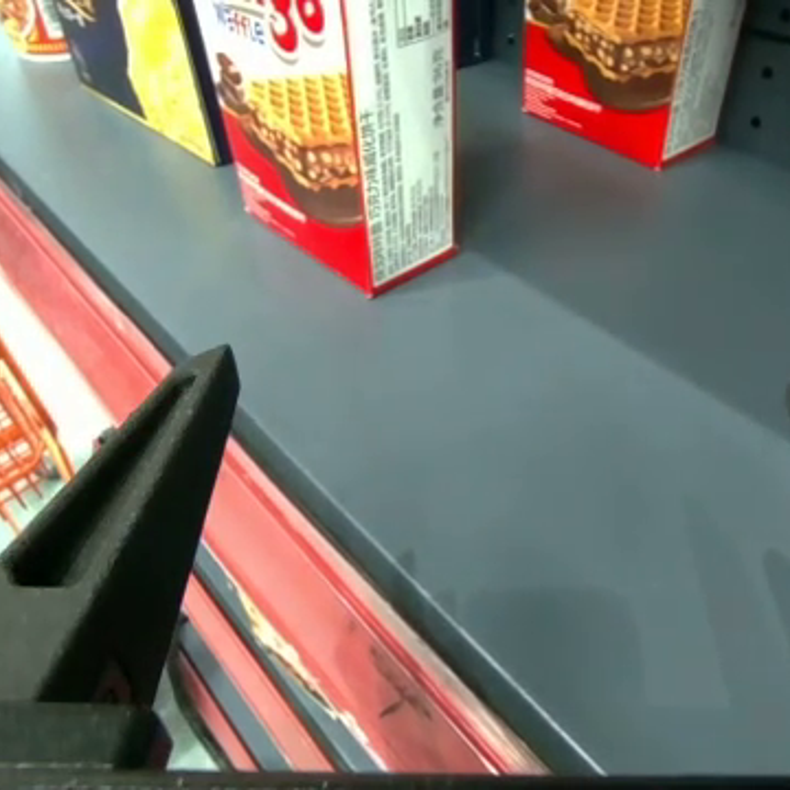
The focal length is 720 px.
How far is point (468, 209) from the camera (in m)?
0.359
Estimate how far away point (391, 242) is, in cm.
29.9
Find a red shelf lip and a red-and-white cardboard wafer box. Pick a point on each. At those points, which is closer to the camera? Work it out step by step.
Red shelf lip: pixel (389, 683), depth: about 20.9 cm
Red-and-white cardboard wafer box: pixel (628, 58), depth: about 37.3 cm
Compare the depths: 20.9 < 37.3
Closer to the camera: red shelf lip
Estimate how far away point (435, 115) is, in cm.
27.8
